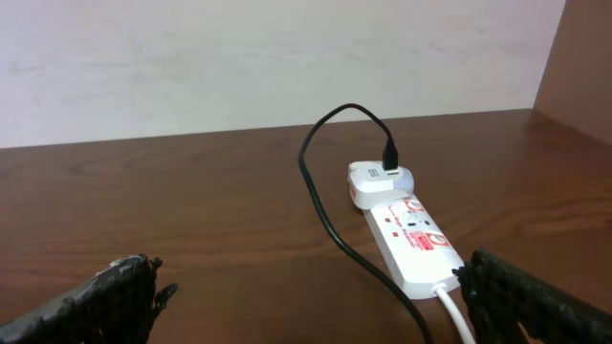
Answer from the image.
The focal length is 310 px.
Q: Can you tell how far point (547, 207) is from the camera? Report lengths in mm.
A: 368 mm
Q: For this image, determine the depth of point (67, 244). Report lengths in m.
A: 0.357 m
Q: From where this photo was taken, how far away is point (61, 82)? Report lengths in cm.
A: 53.4 cm
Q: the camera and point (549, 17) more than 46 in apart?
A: No
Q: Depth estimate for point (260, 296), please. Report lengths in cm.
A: 28.0 cm
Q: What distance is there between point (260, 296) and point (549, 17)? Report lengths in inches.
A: 27.4 in
